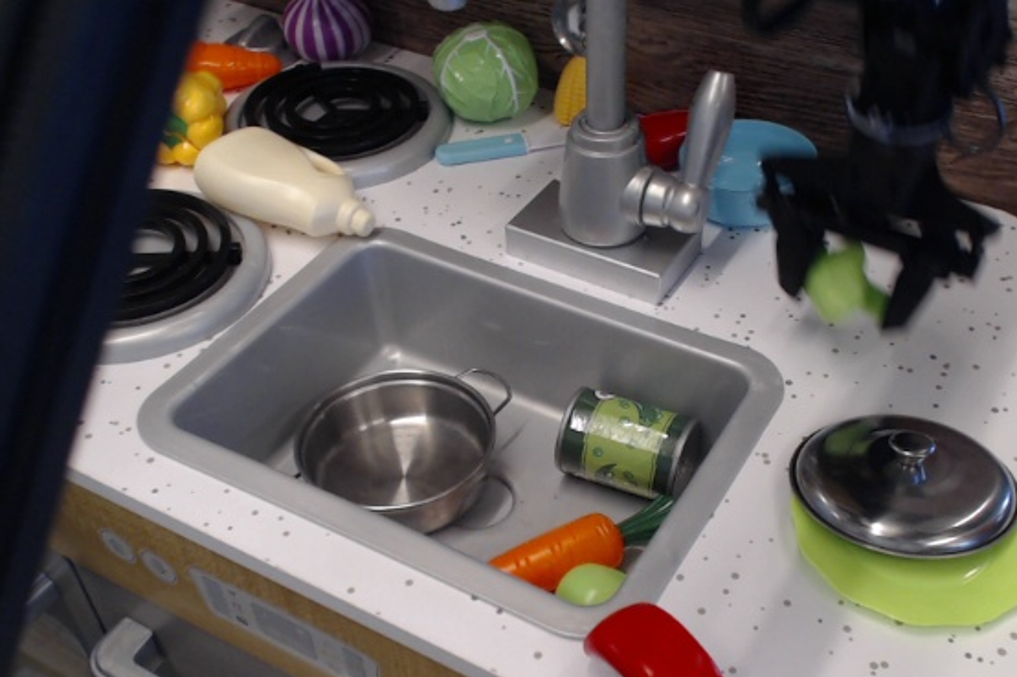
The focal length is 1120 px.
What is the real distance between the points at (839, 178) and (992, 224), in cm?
6.3
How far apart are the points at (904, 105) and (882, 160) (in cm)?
2.8
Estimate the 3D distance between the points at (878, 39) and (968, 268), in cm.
10.9
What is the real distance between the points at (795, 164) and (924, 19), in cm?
8.6
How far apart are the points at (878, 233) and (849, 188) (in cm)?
2.9
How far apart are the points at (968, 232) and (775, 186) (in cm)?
8.6
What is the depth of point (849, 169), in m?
0.447
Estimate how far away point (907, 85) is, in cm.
40.5
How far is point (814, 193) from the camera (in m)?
0.484
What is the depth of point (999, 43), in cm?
40.4
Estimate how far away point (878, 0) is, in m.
0.404
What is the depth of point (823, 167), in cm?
46.7
